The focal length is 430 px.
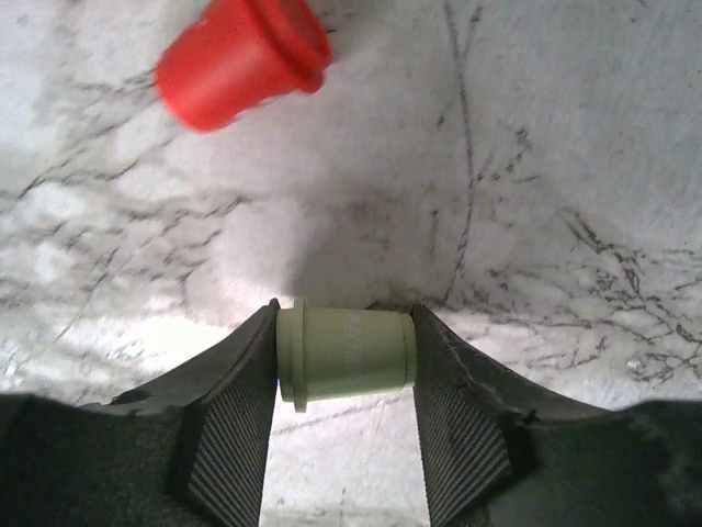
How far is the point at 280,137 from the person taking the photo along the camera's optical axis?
0.465 feet

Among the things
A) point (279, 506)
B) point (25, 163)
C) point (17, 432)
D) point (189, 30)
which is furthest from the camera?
point (279, 506)

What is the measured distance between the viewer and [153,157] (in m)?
0.149

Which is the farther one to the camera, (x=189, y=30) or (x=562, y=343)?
(x=562, y=343)

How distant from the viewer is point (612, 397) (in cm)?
16.2

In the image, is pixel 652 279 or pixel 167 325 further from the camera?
pixel 167 325

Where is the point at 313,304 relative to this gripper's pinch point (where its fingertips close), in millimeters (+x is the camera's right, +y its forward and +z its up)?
(-9, 13, 4)

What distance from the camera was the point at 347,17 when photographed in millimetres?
127

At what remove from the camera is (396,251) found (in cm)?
15.1

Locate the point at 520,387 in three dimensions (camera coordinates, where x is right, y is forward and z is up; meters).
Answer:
(0.031, 0.080, -0.023)

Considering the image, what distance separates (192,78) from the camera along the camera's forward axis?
113mm

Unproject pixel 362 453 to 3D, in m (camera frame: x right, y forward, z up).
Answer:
(0.004, 0.184, -0.080)

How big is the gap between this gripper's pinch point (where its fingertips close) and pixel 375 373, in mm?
26

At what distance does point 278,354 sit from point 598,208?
11.2cm

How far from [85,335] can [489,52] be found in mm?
185

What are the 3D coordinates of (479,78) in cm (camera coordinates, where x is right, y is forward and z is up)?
(3.8, 12.9, 5.7)

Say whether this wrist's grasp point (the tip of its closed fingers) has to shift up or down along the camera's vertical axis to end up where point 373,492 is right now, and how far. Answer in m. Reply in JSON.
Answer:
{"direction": "down", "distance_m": 0.083}

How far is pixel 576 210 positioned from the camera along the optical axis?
14.0 centimetres

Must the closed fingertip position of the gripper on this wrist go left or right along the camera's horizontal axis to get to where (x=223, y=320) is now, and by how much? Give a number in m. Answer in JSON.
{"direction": "left", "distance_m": 0.045}

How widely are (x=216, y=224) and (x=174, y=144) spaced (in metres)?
0.030

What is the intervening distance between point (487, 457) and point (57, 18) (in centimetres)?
17.3

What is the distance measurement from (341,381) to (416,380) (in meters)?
0.023

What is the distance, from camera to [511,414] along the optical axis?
0.197 feet

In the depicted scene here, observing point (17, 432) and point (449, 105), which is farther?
point (449, 105)

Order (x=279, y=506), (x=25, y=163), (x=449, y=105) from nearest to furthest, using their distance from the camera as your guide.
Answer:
1. (x=449, y=105)
2. (x=25, y=163)
3. (x=279, y=506)

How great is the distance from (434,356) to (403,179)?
0.063m

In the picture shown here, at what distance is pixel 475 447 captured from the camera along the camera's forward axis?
2.85 inches
